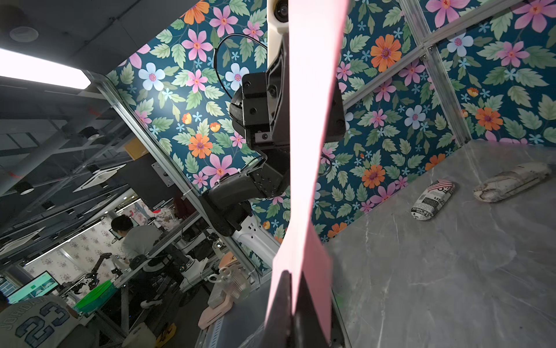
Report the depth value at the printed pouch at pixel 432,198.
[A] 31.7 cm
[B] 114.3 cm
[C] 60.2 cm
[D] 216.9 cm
C
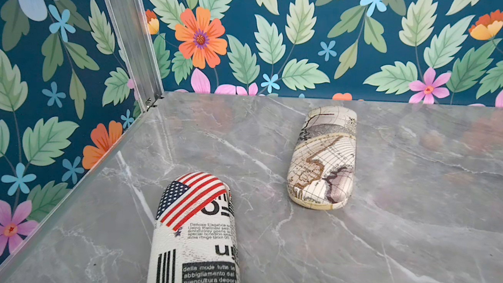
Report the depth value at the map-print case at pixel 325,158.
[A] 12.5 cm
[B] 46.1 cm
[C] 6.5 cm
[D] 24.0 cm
D
